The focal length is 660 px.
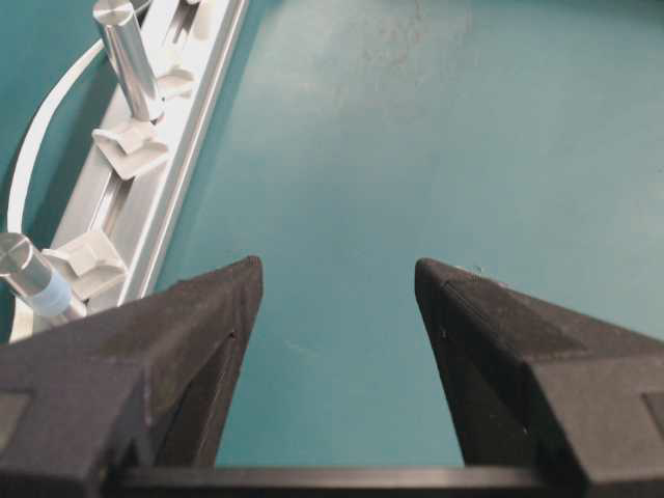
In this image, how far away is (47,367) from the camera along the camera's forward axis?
0.087 metres

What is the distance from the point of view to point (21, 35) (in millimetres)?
282

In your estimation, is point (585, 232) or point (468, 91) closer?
point (585, 232)

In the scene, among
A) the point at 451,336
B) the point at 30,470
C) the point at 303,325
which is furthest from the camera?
the point at 303,325

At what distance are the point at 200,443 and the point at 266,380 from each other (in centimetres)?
11.1

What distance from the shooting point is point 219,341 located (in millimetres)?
124

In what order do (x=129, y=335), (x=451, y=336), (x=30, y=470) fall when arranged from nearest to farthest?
(x=30, y=470) → (x=129, y=335) → (x=451, y=336)

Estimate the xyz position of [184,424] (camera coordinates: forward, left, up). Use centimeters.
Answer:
(12.8, 2.6, -3.5)

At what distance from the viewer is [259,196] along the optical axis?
26.0 cm

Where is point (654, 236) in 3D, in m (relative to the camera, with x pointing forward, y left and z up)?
(0.262, -0.133, 0.004)

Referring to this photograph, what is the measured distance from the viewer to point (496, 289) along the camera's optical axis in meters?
0.130

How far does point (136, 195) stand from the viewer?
22.3 cm

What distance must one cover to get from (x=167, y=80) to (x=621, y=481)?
207 millimetres

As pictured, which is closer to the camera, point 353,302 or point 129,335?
point 129,335

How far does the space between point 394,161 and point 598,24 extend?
124 millimetres

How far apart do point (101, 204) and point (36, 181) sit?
1.99 inches

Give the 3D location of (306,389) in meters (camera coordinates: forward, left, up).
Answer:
(0.232, 0.005, -0.051)

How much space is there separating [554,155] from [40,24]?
22.6 cm

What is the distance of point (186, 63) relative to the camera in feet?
0.793

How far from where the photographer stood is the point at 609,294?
0.251m

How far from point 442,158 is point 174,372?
0.644 ft

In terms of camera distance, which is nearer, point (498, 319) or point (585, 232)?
point (498, 319)

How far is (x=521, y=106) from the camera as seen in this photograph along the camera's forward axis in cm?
28.3
